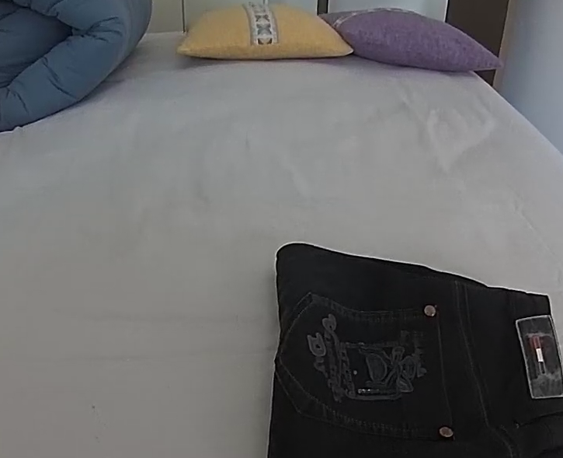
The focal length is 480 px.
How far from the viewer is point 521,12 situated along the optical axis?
2373mm

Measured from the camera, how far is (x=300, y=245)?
1.631ft

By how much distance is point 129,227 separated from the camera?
530 mm

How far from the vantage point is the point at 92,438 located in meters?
0.302

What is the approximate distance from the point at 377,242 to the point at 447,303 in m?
0.116

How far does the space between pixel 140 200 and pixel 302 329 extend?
0.292m

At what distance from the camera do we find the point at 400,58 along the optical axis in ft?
3.711

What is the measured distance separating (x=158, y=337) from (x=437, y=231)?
0.344m

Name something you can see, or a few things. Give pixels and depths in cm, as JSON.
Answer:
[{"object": "white bed sheet", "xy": [85, 310], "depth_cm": 41.6}, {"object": "yellow cushion", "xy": [263, 34], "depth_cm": 110.7}, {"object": "purple cushion", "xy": [411, 38], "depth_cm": 111.1}, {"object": "rolled blue duvet", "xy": [22, 30], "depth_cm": 80.7}]

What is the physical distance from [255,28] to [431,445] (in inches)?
41.23

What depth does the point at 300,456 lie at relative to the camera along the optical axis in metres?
0.295

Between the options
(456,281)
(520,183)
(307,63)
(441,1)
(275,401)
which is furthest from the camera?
(441,1)

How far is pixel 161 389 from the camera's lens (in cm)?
34.6

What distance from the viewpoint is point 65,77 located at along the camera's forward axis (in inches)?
32.66

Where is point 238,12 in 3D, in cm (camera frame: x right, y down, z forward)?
(-9.8, -57.6, 116.8)

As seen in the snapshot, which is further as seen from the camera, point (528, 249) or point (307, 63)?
point (307, 63)

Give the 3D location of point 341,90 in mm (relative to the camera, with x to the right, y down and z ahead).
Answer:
(126, -293, 975)

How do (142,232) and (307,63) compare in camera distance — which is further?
(307,63)
